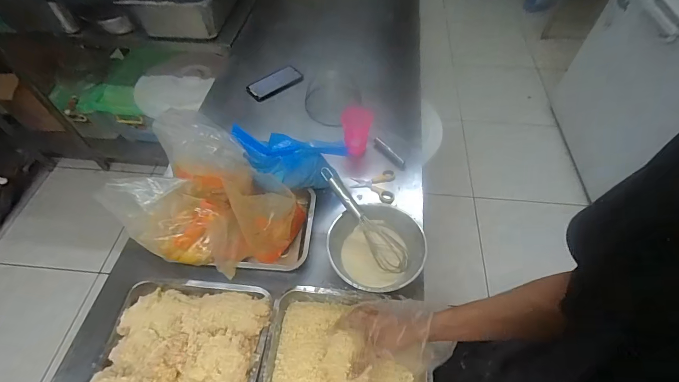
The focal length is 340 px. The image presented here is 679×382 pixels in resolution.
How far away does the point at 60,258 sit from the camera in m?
1.793

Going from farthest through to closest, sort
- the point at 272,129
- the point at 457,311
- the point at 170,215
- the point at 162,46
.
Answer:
the point at 162,46
the point at 272,129
the point at 170,215
the point at 457,311

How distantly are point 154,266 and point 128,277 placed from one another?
0.052 m

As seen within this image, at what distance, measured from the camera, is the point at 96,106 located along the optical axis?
1.878 meters

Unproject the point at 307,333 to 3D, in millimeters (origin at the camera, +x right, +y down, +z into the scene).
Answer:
(-59, 260, 630)

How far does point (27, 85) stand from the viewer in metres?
1.700

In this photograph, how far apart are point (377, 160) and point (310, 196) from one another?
0.717ft

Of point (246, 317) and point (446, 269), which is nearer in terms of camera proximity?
point (246, 317)

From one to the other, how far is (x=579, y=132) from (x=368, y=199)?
1.437 m

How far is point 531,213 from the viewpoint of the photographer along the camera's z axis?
1.786 metres

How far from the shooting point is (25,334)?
1592 millimetres

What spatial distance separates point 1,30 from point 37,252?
108.2cm

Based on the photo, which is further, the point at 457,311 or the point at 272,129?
the point at 272,129

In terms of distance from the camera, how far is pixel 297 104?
1067 millimetres

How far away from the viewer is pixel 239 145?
2.336ft

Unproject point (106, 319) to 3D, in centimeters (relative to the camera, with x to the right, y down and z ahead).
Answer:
(-46.3, 25.6, 68.5)

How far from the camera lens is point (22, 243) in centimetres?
186.1

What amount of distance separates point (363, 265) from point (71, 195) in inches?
80.89

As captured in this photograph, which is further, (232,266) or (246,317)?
(232,266)

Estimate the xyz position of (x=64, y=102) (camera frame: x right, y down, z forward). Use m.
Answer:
(-1.639, -0.525, 2.049)

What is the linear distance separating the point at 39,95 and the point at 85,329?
1.673m

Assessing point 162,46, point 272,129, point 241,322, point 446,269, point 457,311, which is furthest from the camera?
point 446,269

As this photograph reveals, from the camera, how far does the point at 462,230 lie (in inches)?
75.27
